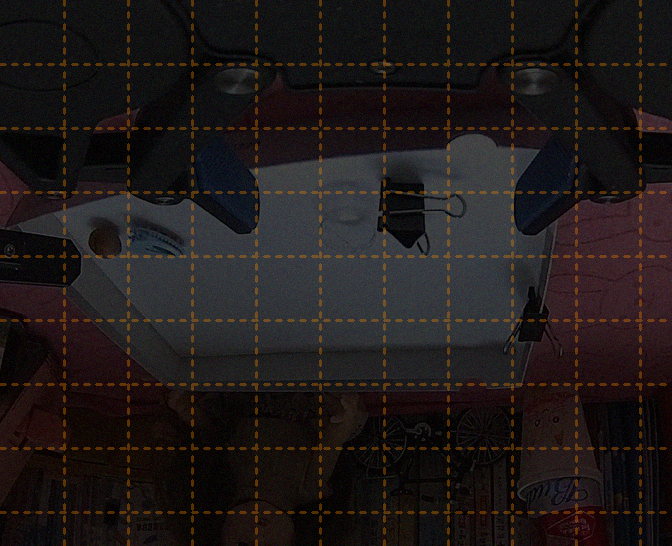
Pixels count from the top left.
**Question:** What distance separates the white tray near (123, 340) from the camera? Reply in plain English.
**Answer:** 36.7 centimetres, roughly.

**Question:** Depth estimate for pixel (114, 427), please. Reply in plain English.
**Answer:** 57.2 centimetres or so.

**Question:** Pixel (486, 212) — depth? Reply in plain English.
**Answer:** 26.0 centimetres.

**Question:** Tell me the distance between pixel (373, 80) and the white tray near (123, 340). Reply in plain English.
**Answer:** About 35.6 centimetres.

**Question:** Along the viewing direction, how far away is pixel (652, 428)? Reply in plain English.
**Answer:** Around 40.9 centimetres.

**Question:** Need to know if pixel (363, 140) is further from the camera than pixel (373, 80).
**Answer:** yes

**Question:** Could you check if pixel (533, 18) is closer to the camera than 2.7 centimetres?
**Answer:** no

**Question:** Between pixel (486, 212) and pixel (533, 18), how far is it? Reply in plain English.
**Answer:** Around 21.7 centimetres.

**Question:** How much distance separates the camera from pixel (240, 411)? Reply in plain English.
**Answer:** That's 45.6 centimetres.

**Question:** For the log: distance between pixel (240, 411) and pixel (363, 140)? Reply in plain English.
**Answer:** Approximately 32.8 centimetres.

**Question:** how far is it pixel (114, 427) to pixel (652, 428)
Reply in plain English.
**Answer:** Roughly 62.3 centimetres in a straight line.

